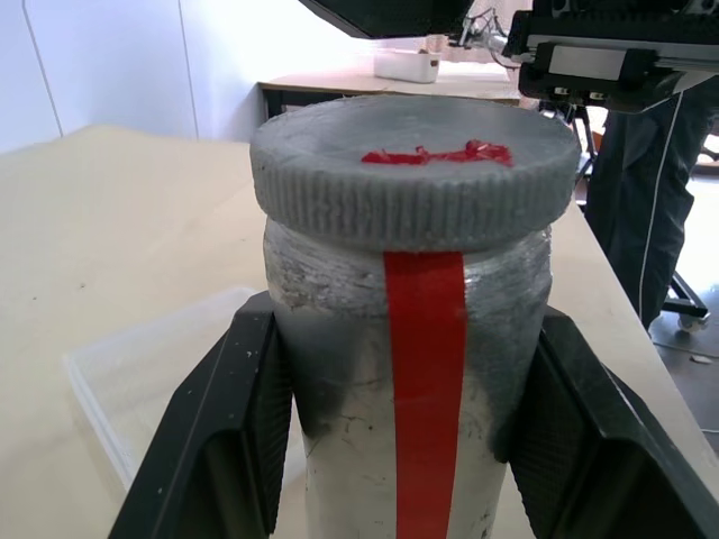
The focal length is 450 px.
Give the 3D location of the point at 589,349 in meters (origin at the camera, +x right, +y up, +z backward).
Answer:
(0.036, -0.012, -0.068)

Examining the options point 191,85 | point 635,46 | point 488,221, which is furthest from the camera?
point 191,85

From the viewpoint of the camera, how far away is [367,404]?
0.066 m

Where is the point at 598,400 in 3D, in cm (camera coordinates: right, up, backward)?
(3.3, -1.8, -6.1)

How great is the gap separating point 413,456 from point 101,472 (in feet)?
0.534

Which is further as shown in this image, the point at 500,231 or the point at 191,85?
the point at 191,85

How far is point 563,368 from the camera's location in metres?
0.065

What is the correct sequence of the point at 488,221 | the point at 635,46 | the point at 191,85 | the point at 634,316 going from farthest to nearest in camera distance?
the point at 191,85 → the point at 634,316 → the point at 635,46 → the point at 488,221

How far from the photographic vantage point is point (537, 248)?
6.2 cm

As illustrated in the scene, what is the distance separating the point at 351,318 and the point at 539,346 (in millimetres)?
31

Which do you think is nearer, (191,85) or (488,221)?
(488,221)

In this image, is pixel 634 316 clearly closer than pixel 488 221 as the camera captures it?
No

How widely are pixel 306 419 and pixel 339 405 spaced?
0.012m

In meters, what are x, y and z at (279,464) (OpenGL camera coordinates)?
(-0.013, -0.033, -0.074)

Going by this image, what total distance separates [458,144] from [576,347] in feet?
0.119

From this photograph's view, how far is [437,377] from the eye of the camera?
0.203 feet

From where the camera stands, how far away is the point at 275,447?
7.1 cm

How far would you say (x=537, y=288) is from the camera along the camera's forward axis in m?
0.063

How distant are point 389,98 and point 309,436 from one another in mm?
66

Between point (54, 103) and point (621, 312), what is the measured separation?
762 mm

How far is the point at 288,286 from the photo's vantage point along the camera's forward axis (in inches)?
2.55

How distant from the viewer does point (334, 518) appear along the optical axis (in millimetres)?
82

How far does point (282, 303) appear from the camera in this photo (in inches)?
2.65
